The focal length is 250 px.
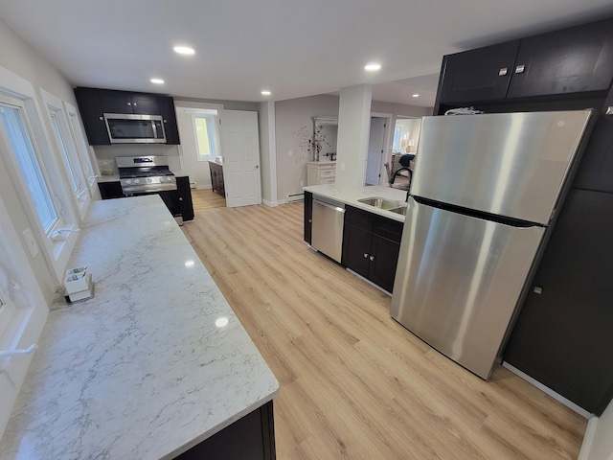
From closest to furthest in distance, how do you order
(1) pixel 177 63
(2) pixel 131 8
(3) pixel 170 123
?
(2) pixel 131 8 → (1) pixel 177 63 → (3) pixel 170 123

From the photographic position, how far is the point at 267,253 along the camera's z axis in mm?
3494

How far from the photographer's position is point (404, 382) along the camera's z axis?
1.69 metres

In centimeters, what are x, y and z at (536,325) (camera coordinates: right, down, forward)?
(147, 61, 159)

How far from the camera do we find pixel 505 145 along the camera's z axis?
1.37m

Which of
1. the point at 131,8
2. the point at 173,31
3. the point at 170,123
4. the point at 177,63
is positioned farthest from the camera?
the point at 170,123

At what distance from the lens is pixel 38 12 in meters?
1.39

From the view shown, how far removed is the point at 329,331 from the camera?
2.13 m

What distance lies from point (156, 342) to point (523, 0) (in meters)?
2.24

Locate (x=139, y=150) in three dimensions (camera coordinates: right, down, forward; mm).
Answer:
(-2948, -1394, 4395)

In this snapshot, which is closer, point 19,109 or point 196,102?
point 19,109

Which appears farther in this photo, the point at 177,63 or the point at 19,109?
the point at 177,63

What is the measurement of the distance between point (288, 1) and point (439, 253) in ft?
5.76

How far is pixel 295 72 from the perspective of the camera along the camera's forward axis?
8.83 ft

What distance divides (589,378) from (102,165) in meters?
5.97

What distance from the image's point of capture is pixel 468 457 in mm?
1309

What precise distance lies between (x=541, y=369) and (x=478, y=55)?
2099 mm

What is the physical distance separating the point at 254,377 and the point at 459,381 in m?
1.64

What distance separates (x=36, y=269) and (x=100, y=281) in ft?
0.79

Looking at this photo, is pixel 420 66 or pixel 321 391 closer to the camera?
pixel 321 391

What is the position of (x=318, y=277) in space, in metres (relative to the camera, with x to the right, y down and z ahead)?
(0.14, 0.56, 2.93)

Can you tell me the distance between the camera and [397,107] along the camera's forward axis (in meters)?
7.09

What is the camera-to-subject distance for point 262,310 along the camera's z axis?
2.37 m
